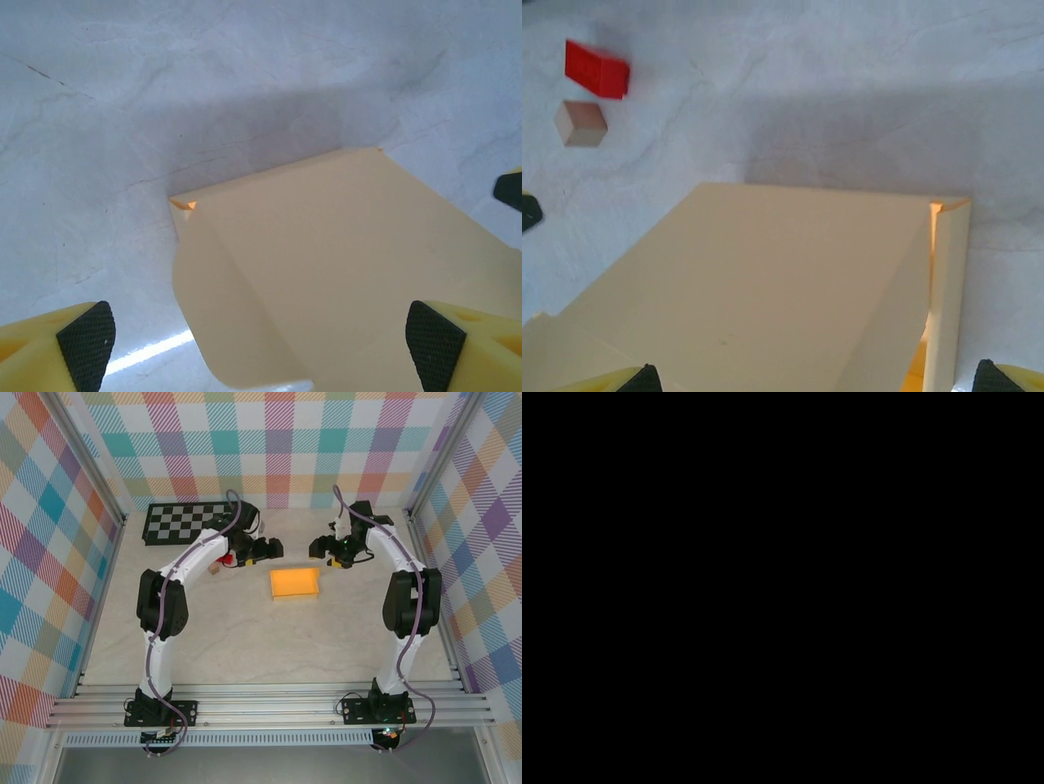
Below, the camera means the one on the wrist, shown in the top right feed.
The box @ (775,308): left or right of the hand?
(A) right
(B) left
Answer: B
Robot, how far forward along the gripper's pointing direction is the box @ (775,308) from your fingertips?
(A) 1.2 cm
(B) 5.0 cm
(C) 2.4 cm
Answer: B
